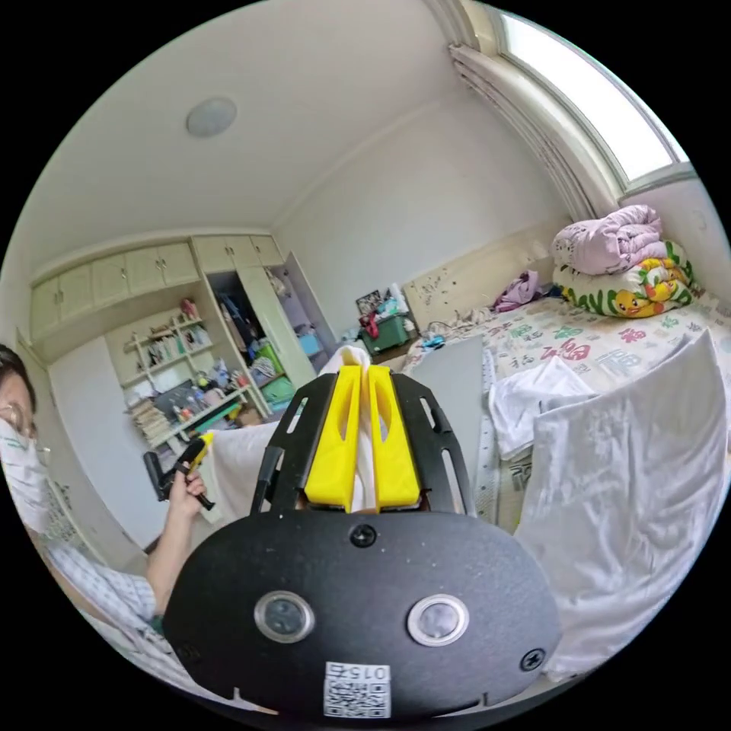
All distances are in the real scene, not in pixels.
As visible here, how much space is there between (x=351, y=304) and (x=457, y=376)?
2.10 meters

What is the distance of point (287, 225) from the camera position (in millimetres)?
2828

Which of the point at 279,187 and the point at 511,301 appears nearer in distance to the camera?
the point at 511,301

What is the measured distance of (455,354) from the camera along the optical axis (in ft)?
4.42

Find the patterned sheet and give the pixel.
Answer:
[602, 349]

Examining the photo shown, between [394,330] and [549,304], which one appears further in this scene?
[394,330]

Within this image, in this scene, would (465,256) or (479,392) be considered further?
(465,256)

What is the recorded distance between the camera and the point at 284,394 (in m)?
2.54

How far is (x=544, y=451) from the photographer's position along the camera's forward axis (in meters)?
0.27

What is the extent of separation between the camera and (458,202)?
177.2cm

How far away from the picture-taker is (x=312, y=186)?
2.40 m

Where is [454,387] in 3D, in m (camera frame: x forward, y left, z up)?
(0.925, -0.403, -0.082)

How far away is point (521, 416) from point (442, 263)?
6.924ft

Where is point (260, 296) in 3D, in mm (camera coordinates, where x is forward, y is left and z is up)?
(2580, 1394, 970)

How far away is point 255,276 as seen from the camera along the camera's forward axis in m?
2.59

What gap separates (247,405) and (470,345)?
2350mm

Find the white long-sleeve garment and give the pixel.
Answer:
(631, 486)

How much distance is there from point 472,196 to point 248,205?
2.85 meters

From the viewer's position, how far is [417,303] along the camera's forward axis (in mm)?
2367
